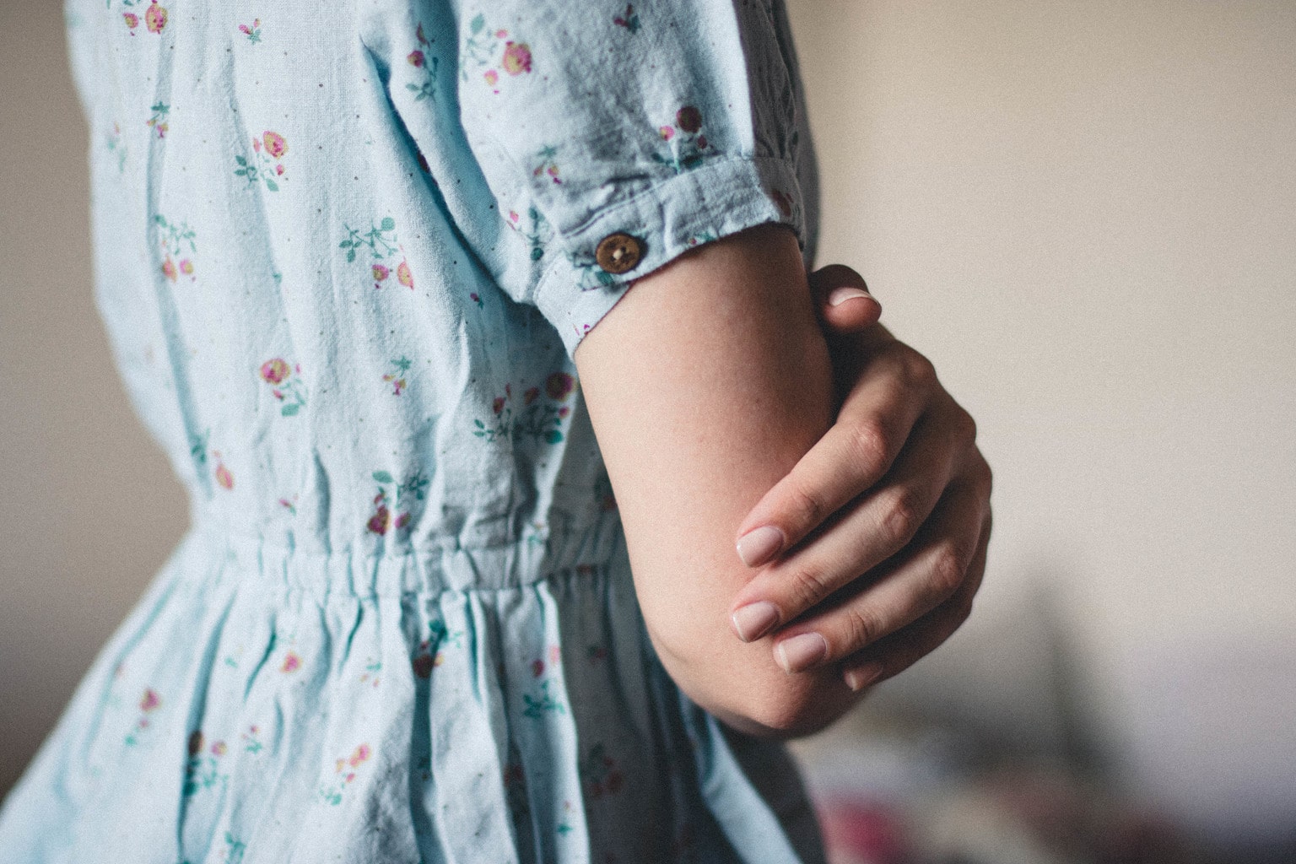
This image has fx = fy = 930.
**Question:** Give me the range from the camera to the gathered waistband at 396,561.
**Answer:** roughly 0.47m

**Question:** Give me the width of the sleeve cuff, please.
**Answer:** roughly 0.03m

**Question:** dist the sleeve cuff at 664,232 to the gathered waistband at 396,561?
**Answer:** roughly 0.23m

